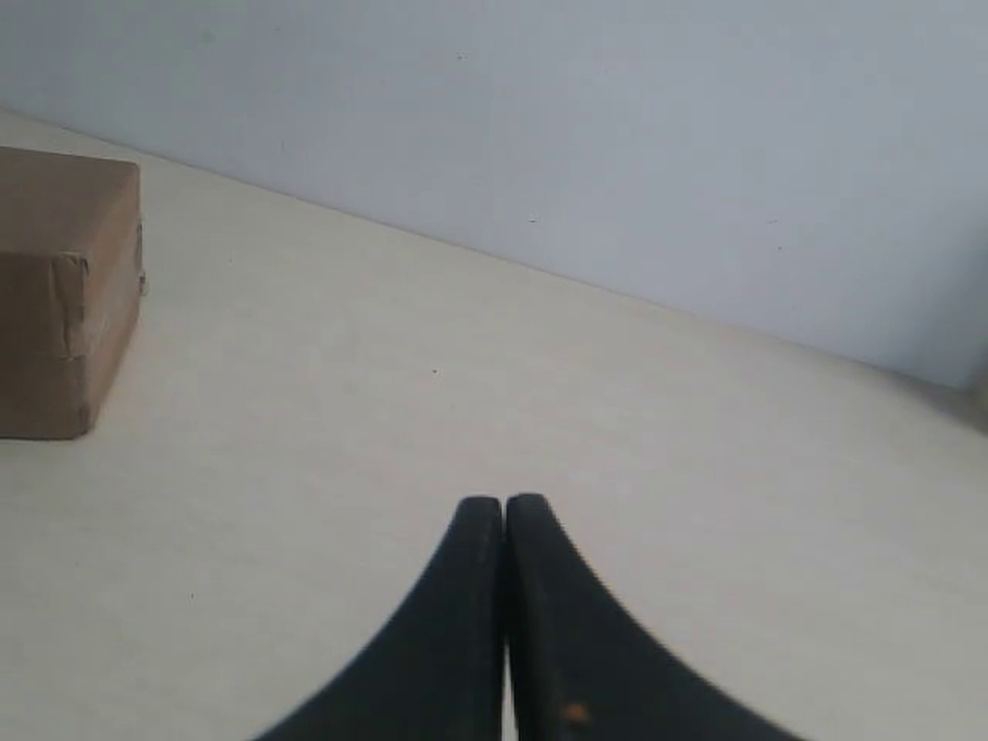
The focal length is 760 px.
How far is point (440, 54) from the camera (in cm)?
61.7
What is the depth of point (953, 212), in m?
0.578
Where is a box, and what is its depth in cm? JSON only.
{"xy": [64, 295], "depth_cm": 34.5}
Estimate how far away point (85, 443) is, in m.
0.387
